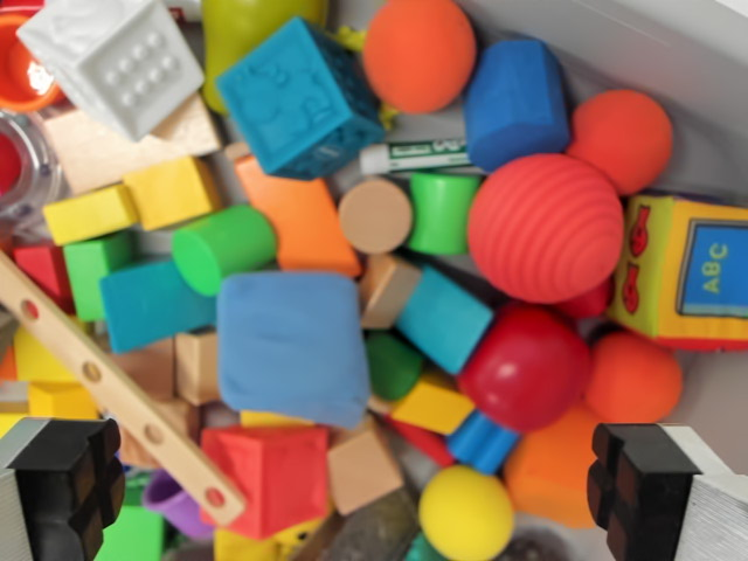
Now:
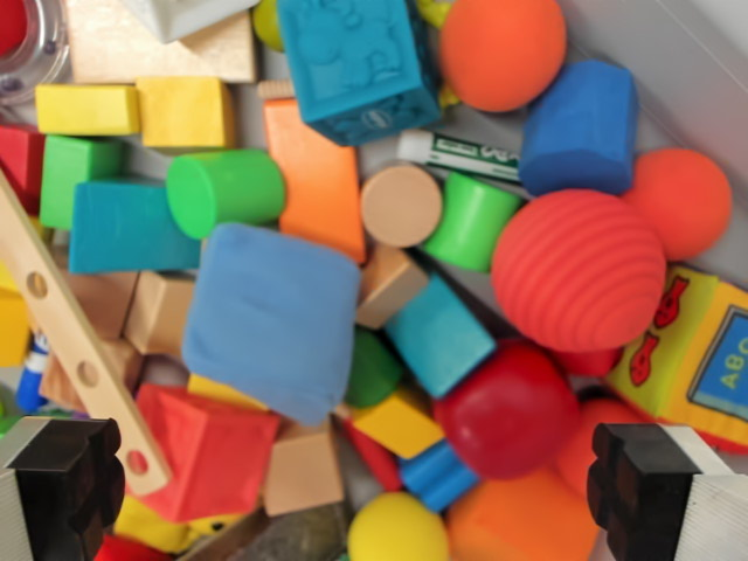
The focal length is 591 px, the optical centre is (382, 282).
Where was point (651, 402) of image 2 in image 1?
[647, 325]
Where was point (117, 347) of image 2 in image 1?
[173, 405]
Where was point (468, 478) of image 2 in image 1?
[509, 437]
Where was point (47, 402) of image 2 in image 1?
[130, 468]
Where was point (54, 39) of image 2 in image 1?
[46, 162]
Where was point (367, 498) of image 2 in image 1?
[427, 478]
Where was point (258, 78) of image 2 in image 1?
[224, 144]
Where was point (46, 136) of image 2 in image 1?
[63, 247]
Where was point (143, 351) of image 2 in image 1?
[195, 402]
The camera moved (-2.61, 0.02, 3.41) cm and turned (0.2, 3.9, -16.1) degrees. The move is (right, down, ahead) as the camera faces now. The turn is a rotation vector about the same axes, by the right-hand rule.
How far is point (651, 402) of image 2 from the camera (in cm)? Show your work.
Same point in image 1: (647, 325)
Lens distortion: small
Without the rotation = (647, 325) rotated by (-0.2, -3.9, 16.1) degrees = (579, 390)
Parallax in x = 579 - 651 = -72 px
Pixels from centre = 579 - 382 = 197 px
Depth = (focal length * move right - pixels from centre * move ahead) / parallax = (591 * (-2.61) - 197 * 3.41) / (-72) = (-1542.51 - 671.77) / (-72) = -2214.28 / (-72) = 30.8 cm
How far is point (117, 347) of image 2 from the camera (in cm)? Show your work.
Same point in image 1: (173, 405)
Lens distortion: small
Without the rotation = (173, 405) rotated by (-0.2, -3.9, 16.1) degrees = (100, 340)
Parallax in x = 100 - 117 = -17 px
Pixels from centre = 100 - 382 = -282 px
Depth = (focal length * move right - pixels from centre * move ahead) / parallax = (591 * (-2.61) - (-282) * 3.41) / (-17) = (-1542.51 - (-961.62)) / (-17) = -580.89 / (-17) = 34.2 cm
